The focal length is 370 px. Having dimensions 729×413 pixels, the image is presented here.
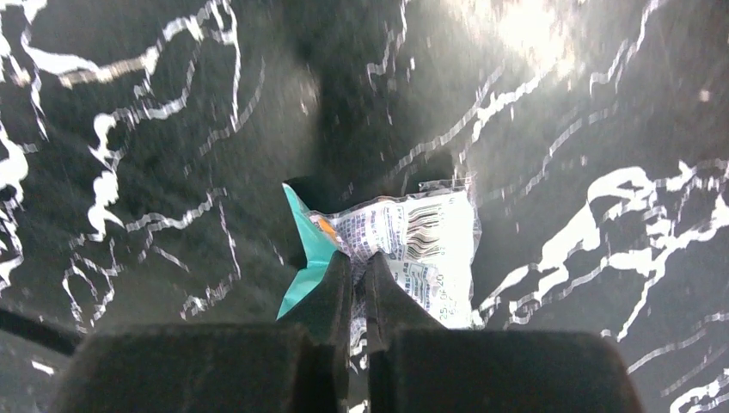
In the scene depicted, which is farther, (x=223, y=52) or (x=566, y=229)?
(x=566, y=229)

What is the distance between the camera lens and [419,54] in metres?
0.12

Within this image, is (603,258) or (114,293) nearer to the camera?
(603,258)

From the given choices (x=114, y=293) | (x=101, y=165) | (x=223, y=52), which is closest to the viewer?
(x=223, y=52)

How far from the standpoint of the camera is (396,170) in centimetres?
13.6

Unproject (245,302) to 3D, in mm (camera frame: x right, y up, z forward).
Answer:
(-56, -43, 173)

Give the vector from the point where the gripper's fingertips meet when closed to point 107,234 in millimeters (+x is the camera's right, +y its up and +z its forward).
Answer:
(-107, 9, 6)

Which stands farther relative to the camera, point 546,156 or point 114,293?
point 114,293

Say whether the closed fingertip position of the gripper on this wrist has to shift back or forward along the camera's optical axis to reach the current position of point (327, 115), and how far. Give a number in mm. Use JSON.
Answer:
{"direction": "back", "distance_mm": 23}

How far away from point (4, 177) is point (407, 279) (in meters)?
0.16

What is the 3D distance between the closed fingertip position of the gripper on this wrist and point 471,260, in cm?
4.5

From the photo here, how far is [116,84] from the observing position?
12.3 cm

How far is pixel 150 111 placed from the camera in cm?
12.8

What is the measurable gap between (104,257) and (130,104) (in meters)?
0.07

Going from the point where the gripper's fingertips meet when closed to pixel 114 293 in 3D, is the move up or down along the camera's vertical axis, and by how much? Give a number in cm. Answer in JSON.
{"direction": "down", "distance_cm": 2.0}

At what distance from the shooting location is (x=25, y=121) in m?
0.13

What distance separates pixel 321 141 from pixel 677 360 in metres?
0.20

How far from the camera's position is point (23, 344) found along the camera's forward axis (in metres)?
0.20

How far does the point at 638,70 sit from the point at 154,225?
18.3cm

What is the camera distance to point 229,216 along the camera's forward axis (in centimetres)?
14.8

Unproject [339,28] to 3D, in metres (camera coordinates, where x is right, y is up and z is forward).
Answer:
(-0.008, 0.055, 0.112)

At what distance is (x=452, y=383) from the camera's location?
0.03 m

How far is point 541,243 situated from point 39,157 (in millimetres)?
197

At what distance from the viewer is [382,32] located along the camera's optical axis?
0.369ft

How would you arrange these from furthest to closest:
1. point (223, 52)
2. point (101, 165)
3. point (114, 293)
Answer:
point (114, 293) > point (101, 165) > point (223, 52)

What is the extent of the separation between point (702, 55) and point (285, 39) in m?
0.13

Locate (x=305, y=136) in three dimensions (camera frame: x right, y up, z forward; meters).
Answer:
(-0.021, 0.026, 0.130)
